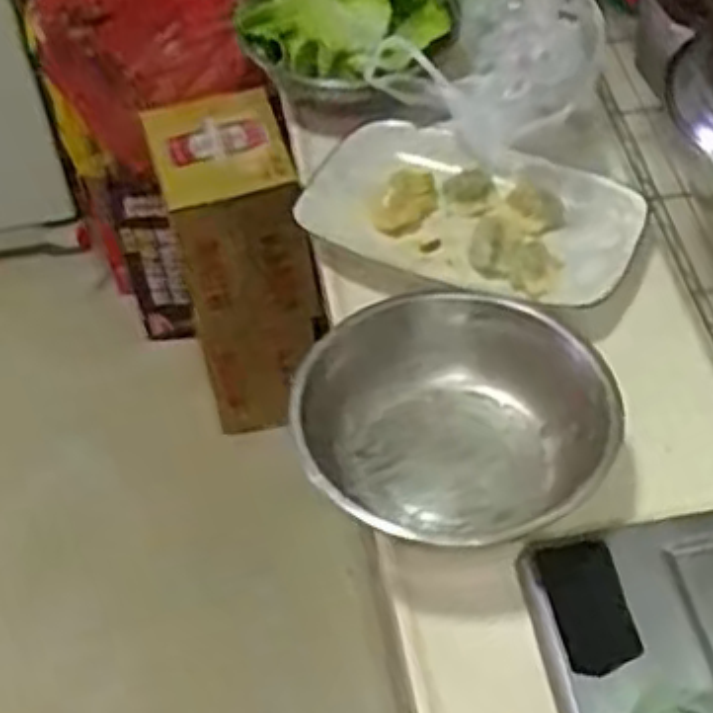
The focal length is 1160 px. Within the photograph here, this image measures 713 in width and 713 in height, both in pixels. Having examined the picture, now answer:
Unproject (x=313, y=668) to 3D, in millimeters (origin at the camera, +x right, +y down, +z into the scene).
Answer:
(-80, 579, 2142)

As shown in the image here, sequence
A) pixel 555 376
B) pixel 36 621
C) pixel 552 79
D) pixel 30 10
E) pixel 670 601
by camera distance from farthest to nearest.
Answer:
pixel 36 621
pixel 30 10
pixel 552 79
pixel 555 376
pixel 670 601

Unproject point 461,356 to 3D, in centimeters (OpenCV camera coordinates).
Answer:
(8.2, 0.0, 90.3)

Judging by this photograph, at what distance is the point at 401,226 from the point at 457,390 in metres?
0.199

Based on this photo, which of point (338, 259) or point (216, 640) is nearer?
point (338, 259)

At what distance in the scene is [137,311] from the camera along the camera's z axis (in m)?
2.128

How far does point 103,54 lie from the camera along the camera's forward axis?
1793 millimetres

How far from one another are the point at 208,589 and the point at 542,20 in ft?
4.658

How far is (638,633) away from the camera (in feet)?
2.432

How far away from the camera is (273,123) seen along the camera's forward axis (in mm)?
1505

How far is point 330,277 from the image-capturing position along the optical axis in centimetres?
106.3

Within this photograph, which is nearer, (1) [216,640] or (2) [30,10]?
(2) [30,10]

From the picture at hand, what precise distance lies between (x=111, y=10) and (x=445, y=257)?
2.954 ft

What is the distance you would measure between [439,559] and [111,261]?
4.644ft

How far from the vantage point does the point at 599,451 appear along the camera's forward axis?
0.828 meters

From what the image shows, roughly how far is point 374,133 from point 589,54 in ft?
0.683

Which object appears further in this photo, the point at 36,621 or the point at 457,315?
the point at 36,621

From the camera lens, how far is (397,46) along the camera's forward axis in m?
1.072

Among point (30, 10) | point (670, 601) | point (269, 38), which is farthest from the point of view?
point (30, 10)

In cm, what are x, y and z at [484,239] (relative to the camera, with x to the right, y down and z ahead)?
(11.1, -10.0, 100.2)

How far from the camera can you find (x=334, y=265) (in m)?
1.049

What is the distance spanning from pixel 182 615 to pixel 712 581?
60.30 inches

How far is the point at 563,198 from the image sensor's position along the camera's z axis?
3.452 ft
